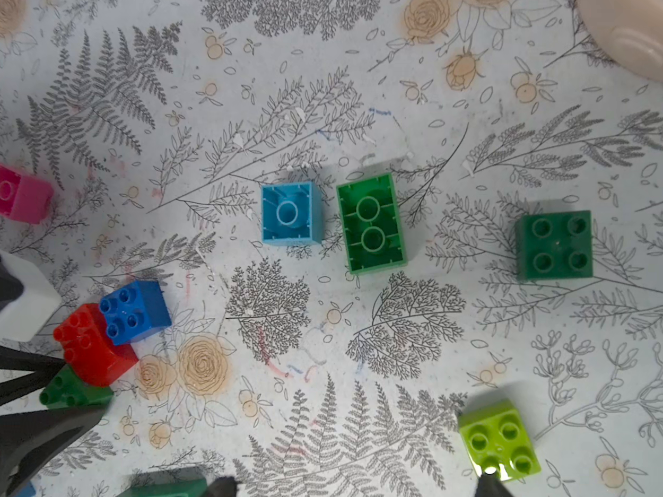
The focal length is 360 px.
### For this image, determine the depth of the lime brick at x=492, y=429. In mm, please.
Roughly 186 mm.

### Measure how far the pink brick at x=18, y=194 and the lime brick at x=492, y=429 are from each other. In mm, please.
Roughly 340 mm.

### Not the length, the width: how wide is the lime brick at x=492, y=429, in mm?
Roughly 31 mm.

